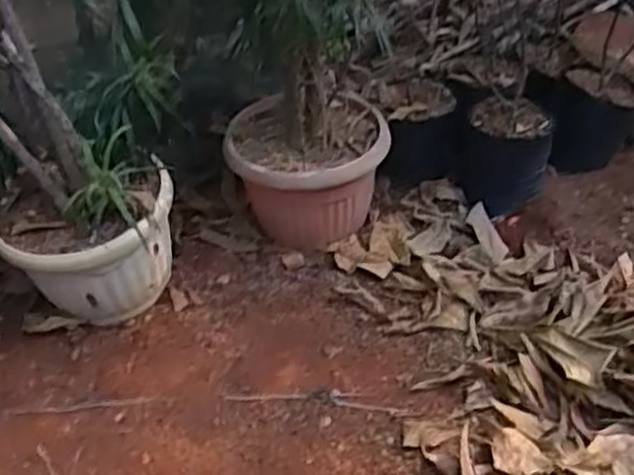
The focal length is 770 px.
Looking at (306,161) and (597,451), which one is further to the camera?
(306,161)

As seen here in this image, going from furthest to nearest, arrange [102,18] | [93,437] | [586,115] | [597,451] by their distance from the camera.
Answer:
[102,18] → [586,115] → [93,437] → [597,451]

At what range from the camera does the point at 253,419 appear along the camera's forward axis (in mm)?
1506

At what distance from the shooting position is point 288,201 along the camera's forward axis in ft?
5.669

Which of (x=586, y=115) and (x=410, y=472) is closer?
(x=410, y=472)

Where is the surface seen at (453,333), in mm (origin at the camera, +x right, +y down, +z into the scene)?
(291, 205, 1621)

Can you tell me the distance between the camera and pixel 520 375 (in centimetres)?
147.3

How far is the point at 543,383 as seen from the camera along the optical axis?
1.463 m

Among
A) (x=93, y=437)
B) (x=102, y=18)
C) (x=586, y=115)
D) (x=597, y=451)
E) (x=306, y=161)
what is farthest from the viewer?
(x=102, y=18)

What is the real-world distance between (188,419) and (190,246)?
1.788 feet

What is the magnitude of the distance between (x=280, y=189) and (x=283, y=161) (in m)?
0.063

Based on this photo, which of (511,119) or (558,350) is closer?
(558,350)

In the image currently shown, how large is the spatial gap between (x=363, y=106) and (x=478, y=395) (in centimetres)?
74.0

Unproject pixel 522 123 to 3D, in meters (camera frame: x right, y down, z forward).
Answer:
(0.486, -0.270, 1.798)

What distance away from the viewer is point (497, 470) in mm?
1328

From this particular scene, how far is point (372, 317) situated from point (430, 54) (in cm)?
91.4

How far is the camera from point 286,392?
1539mm

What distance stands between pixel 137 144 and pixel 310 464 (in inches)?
31.04

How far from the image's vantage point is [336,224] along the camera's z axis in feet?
5.825

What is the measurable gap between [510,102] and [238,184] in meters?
0.688

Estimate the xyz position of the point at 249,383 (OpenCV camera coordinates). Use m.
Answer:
(-0.139, 0.298, 1.566)

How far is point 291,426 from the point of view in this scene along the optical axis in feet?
4.862

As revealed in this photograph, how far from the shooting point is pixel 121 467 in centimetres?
143.6
